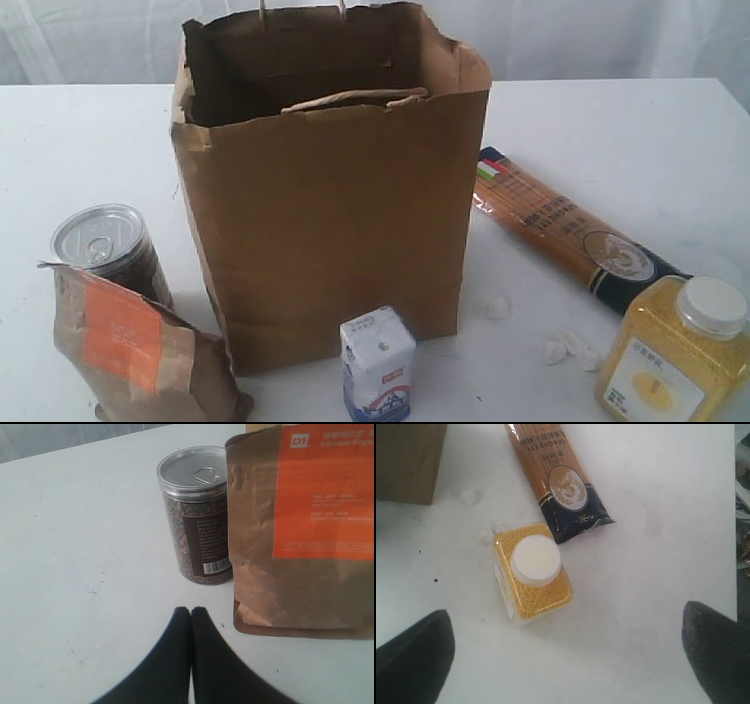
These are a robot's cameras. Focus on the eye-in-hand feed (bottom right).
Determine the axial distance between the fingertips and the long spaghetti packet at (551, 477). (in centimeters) 31.6 centimeters
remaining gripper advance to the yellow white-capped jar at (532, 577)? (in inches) 3.9 inches
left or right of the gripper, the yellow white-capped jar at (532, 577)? left
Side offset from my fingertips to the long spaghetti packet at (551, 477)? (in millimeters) 13 millimeters left
